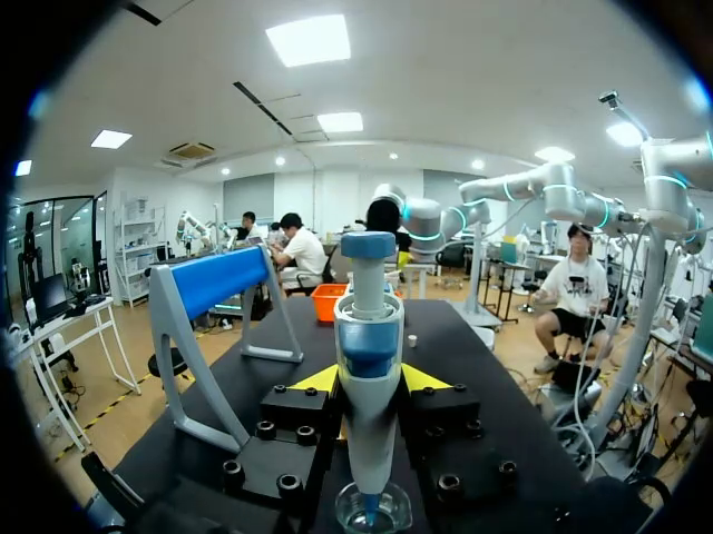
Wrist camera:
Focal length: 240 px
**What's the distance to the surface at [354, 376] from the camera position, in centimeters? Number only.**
9.0

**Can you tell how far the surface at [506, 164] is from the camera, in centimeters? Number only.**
389.7

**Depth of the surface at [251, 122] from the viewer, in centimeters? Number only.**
247.7

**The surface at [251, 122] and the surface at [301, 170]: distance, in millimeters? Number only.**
2849

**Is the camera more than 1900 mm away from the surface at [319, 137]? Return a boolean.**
True

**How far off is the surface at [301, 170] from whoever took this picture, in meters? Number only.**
5.281

